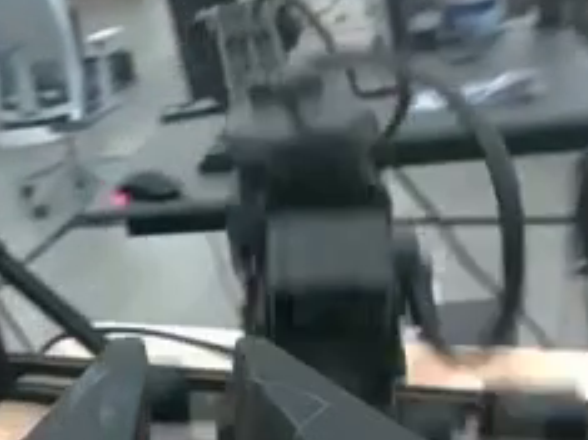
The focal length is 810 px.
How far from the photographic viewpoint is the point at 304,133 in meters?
0.35

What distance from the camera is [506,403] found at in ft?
1.08

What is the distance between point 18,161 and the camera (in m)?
4.44

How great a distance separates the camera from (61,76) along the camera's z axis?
11.621 feet

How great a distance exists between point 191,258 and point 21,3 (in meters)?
1.35

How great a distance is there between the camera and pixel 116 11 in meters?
4.77

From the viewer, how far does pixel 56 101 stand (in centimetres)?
359.8

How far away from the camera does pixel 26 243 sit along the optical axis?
3391mm

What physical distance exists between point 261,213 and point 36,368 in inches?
27.02

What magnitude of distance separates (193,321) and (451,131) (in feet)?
5.85

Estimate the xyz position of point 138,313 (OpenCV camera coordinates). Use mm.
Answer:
(-564, 340, 2902)

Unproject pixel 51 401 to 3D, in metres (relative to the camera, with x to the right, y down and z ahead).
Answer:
(-0.280, 0.212, 0.909)

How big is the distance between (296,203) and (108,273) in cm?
295.9

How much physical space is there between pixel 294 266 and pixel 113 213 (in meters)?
0.99

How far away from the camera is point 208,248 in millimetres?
3348

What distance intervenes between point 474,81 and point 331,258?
1072 millimetres

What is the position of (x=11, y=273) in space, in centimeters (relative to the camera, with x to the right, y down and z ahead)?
(-30.3, 5.8, 83.5)

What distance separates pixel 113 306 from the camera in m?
2.96
